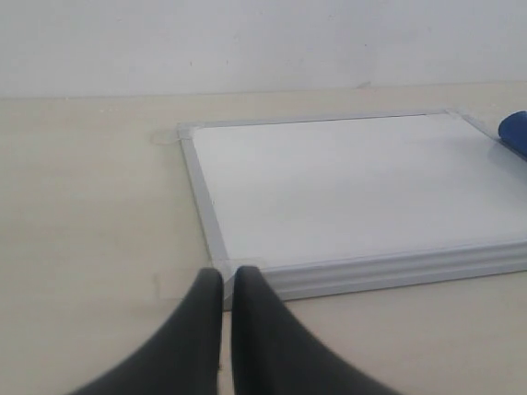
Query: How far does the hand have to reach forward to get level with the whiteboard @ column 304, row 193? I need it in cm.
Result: About 31.9 centimetres
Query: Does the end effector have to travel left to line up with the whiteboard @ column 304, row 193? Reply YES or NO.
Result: NO
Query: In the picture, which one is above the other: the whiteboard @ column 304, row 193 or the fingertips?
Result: The whiteboard @ column 304, row 193
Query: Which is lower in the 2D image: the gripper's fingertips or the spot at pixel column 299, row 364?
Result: The spot at pixel column 299, row 364
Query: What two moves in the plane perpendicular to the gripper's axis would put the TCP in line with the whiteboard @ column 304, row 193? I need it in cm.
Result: 7.1 centimetres right, 7.8 centimetres down
